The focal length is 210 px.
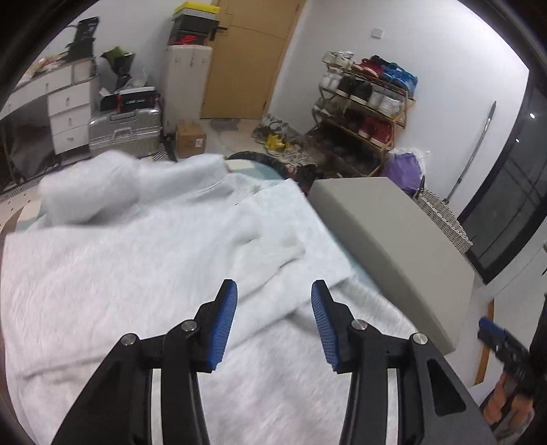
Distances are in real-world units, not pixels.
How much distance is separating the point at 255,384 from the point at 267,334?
0.06 m

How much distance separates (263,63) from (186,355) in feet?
8.05

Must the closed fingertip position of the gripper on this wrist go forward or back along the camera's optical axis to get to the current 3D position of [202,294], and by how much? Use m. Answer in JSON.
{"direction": "forward", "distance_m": 0.074}

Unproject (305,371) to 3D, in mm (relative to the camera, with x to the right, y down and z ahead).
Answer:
(32, 136, 174)

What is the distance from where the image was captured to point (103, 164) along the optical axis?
23.4 centimetres

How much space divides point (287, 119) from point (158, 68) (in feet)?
4.58

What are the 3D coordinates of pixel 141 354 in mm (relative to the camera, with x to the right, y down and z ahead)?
(-52, 47, 60)

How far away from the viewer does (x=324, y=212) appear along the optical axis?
41.5cm

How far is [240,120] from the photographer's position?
1.97 meters

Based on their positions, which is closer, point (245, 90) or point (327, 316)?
point (327, 316)

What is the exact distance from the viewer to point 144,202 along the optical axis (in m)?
0.27

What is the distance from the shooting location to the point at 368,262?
35.1 centimetres

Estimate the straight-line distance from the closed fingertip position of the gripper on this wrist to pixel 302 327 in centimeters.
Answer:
11.0

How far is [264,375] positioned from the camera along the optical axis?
0.16 m

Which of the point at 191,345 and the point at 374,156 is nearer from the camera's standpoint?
the point at 191,345

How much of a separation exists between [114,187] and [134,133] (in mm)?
1169

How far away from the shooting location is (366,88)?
1.00 metres

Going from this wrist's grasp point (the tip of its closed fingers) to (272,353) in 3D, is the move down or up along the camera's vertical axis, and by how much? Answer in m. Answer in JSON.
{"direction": "down", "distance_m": 0.080}

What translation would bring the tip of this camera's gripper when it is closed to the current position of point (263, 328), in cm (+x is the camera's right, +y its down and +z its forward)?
(-1.0, 6.0, 6.6)

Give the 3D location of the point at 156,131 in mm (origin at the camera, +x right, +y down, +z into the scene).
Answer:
(-782, -678, 1127)

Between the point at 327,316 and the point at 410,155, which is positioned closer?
the point at 327,316

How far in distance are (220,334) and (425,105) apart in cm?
152.3

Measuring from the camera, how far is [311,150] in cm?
162.0

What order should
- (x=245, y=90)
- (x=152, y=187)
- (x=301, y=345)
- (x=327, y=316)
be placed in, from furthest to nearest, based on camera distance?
1. (x=245, y=90)
2. (x=152, y=187)
3. (x=301, y=345)
4. (x=327, y=316)

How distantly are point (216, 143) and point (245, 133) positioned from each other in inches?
14.74

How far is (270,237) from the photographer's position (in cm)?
28.6

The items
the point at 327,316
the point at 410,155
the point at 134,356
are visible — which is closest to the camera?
the point at 134,356
